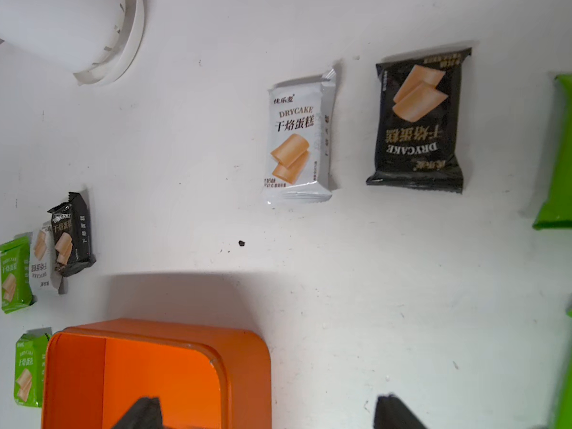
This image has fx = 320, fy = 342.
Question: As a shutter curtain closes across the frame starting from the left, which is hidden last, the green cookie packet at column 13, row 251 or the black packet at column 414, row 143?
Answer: the black packet

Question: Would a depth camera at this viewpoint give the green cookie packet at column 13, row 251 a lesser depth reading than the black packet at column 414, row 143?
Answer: no

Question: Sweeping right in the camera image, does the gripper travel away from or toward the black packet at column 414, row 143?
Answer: toward

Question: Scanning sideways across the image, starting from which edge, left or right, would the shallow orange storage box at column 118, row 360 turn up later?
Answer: right

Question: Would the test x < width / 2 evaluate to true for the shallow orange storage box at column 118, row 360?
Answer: yes

